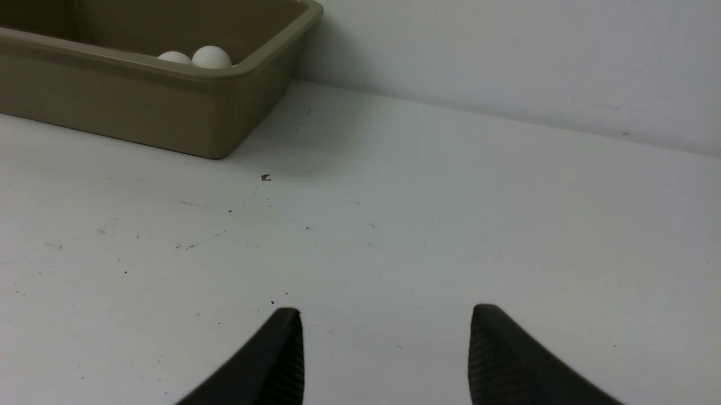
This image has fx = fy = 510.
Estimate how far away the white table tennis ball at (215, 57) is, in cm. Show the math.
Real span ≈ 3.5 cm
Edges: (193, 57), (228, 57)
Span in the image = 228 - 193 = 35 px
Depth = focal length * real span / span in the image = 510 * 3.5 / 35 = 51.0 cm
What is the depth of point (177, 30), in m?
0.56
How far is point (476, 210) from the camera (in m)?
0.42
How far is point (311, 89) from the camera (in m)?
0.58
